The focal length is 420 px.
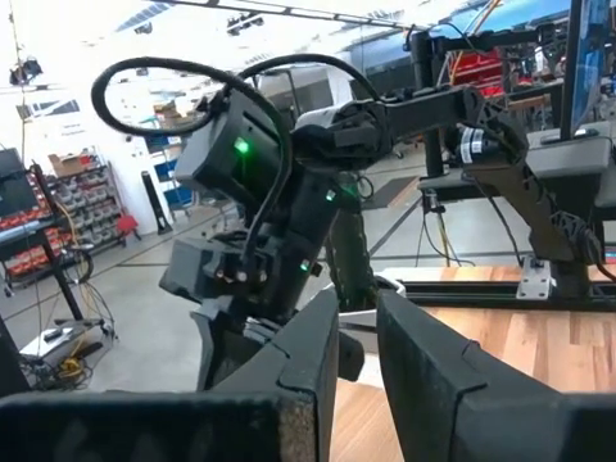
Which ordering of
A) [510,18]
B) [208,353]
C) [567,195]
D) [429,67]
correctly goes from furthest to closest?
[510,18] > [429,67] > [567,195] > [208,353]

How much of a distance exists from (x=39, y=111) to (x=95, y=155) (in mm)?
800

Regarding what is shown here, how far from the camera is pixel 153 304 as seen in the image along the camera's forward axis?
12.357ft

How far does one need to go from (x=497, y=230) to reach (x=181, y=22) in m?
4.417

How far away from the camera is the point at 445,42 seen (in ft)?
3.630

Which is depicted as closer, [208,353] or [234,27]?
[208,353]

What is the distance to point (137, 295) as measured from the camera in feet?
13.464

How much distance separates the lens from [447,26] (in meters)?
1.077

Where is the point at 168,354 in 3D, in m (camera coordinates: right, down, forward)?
(-0.931, 0.830, 2.793)

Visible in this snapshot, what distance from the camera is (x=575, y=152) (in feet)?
3.552

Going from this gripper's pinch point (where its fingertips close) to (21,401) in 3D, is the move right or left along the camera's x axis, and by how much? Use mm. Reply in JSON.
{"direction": "left", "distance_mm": 37}

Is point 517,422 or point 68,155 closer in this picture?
point 517,422

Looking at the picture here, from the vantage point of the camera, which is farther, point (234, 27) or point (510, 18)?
point (234, 27)

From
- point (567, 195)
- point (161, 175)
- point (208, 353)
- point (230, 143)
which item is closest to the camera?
point (230, 143)

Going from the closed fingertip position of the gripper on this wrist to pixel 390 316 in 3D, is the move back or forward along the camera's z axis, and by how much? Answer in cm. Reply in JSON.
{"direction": "back", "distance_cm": 2.1}

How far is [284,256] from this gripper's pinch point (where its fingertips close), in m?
0.208

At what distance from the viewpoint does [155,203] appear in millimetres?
6041

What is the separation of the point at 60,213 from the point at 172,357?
1435 millimetres

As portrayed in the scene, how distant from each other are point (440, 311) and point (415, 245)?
2852mm

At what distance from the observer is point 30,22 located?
172.00 inches

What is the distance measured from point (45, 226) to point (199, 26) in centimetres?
337.5

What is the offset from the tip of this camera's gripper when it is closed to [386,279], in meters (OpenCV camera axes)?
(0.112, 0.056, 0.548)

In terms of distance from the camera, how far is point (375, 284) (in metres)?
0.637

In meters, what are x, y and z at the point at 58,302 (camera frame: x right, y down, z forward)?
(-2.287, 0.654, 3.839)

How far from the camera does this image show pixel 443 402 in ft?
0.202

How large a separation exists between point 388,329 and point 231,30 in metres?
5.872

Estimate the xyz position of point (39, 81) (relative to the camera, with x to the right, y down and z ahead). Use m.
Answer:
(-2.973, -1.653, 4.653)
